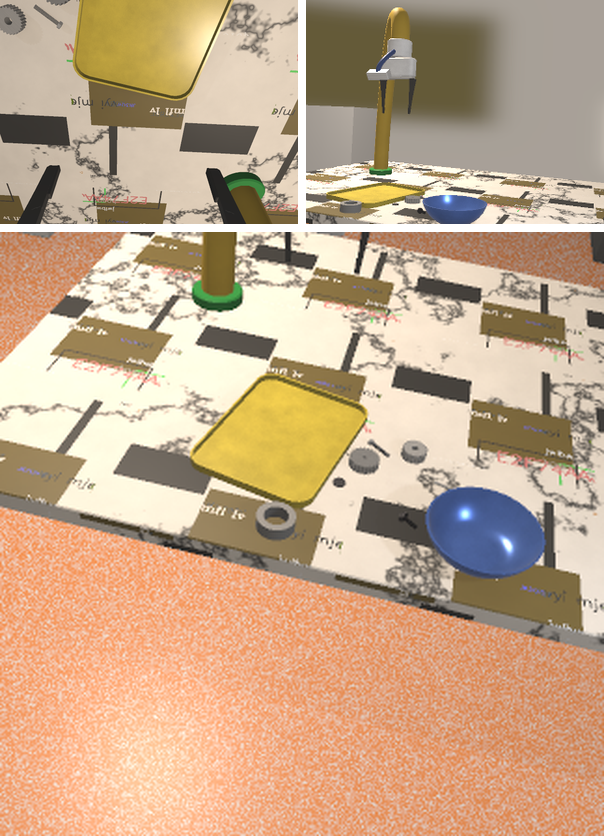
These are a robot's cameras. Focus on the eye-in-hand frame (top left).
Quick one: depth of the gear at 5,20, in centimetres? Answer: 30.0
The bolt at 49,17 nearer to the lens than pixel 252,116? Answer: Yes.
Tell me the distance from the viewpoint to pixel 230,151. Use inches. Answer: 17.9
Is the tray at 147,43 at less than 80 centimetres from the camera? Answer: Yes.
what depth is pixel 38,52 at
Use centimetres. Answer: 33.6
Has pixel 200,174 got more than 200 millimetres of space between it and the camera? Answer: Yes.
